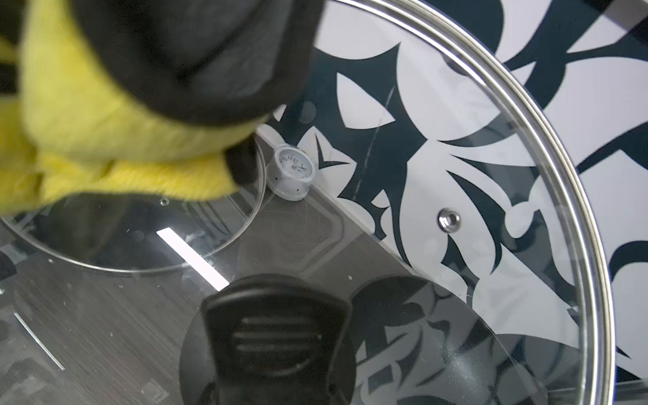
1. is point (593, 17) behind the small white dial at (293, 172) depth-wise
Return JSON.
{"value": false}
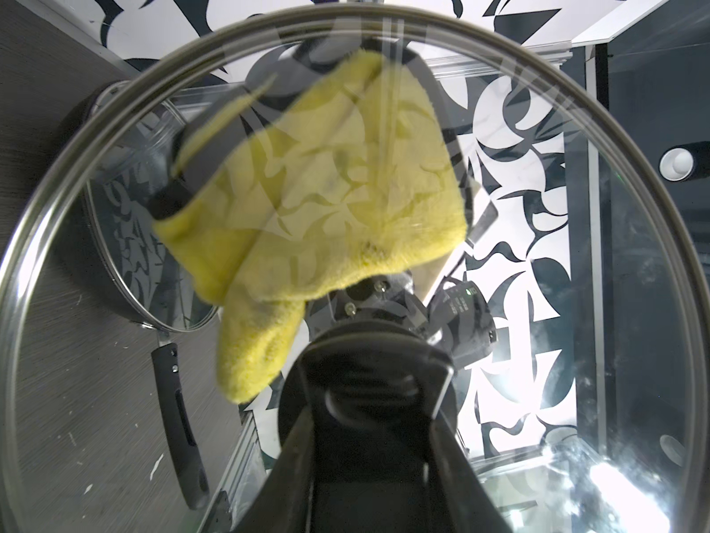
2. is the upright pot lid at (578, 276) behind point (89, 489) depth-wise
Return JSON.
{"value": true}
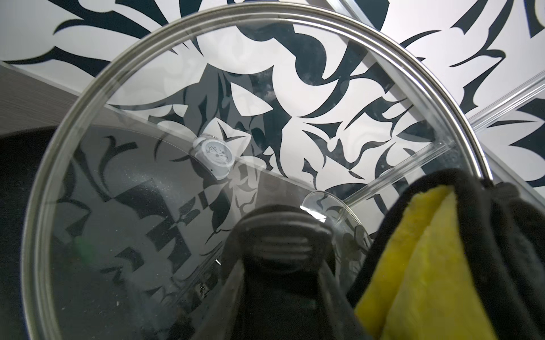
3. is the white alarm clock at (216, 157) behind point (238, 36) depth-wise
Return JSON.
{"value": true}
